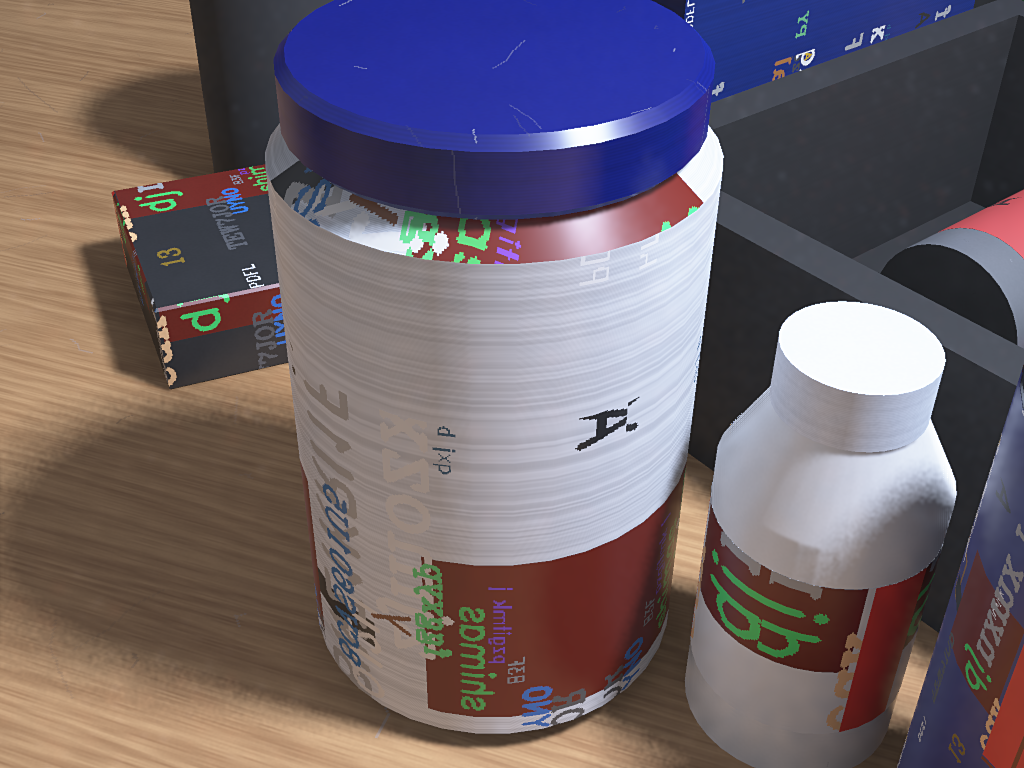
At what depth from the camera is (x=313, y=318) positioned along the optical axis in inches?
8.88

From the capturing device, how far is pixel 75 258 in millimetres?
440

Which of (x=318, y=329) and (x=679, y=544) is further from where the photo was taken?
(x=679, y=544)

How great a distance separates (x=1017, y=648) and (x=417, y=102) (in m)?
0.126

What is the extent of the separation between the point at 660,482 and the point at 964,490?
0.078 meters

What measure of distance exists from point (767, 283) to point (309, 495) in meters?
0.123

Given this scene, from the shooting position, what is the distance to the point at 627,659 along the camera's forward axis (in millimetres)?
276

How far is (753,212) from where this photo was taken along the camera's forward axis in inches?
12.51

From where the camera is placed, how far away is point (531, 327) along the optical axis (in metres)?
0.209

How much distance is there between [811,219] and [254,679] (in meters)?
0.233

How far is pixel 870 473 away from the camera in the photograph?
0.750ft

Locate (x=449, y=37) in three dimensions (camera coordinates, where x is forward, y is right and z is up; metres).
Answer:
(0.225, -0.011, 0.062)

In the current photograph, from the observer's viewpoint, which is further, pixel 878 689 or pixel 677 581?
pixel 677 581

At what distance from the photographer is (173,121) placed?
52.9 cm

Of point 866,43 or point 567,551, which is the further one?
point 866,43

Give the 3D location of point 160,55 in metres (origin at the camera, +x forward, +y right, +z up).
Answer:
(0.586, -0.164, 0.153)

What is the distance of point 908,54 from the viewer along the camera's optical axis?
1.319 feet
